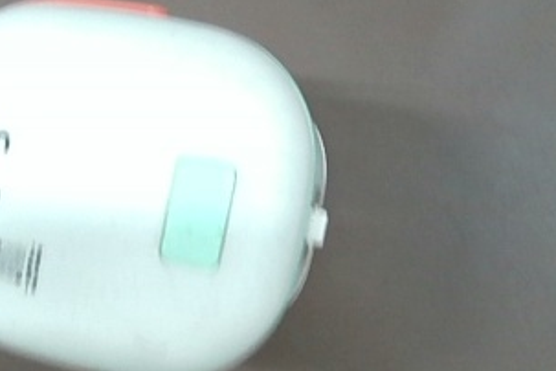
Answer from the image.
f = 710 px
Taking its longest dimension, the button measures about 4.6 centimetres.
The real-world width of the button is close to 2.7 centimetres.
Judging by eye, the cooker is 30.0 centimetres from the camera.
Looking through the camera, the button is about 29.5 centimetres away.
The distance from the cooker at (107,210) to the button at (200,213) is 4.0 centimetres.
